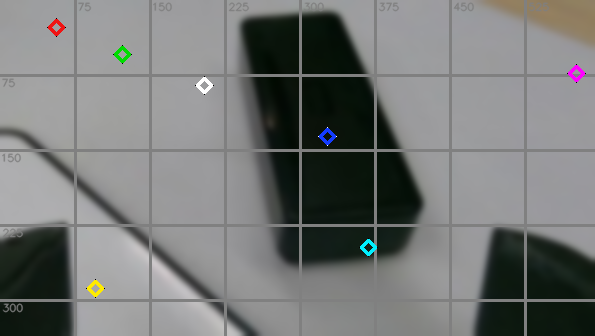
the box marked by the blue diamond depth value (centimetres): 20.4
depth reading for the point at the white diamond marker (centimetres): 26.1
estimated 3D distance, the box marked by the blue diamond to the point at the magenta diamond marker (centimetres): 15.7
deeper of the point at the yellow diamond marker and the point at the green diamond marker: point at the green diamond marker
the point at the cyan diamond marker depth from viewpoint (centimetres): 19.4
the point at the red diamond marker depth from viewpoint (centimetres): 28.7
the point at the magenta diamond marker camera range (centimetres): 28.9
